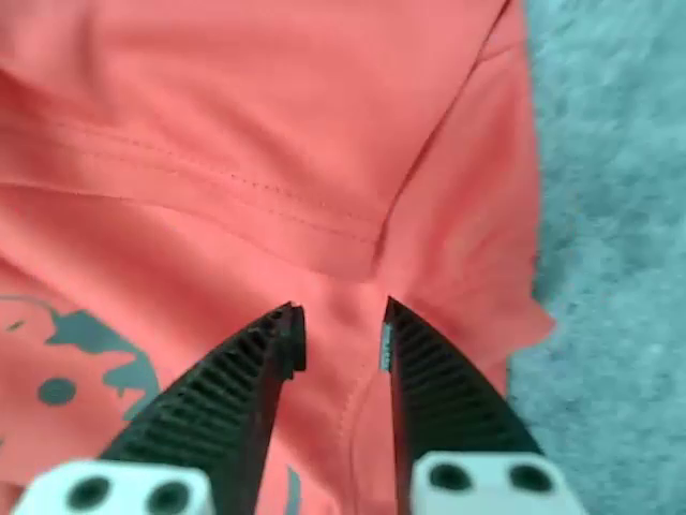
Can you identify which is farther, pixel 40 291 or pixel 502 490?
pixel 40 291

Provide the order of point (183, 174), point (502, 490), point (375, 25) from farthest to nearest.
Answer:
1. point (183, 174)
2. point (375, 25)
3. point (502, 490)

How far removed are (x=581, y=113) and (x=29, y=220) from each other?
15.4 centimetres

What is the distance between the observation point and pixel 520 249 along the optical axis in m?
0.136

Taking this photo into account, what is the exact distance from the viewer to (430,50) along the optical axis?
118 mm

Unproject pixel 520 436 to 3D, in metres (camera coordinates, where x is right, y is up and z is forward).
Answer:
(0.032, -0.032, 0.084)

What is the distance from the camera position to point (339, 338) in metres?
0.158

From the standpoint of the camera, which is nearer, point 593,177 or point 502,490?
point 502,490

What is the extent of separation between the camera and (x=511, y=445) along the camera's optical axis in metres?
0.082

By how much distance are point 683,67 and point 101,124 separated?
149 mm

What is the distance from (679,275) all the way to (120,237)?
164 mm

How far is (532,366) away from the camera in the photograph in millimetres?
160

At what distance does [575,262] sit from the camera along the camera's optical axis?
141mm

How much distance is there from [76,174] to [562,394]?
0.550 ft

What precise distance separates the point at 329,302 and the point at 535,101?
0.081 meters

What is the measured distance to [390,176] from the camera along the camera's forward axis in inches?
5.18

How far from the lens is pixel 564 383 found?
0.162 meters

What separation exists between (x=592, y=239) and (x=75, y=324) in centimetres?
16.2

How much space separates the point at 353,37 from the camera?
0.116 meters

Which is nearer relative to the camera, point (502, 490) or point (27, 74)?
point (502, 490)

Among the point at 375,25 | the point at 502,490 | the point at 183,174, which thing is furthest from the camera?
the point at 183,174

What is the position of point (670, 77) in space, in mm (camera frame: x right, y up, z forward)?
(81, 42, 118)

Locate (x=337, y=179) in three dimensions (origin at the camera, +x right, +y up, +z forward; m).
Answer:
(0.000, 0.019, 0.132)
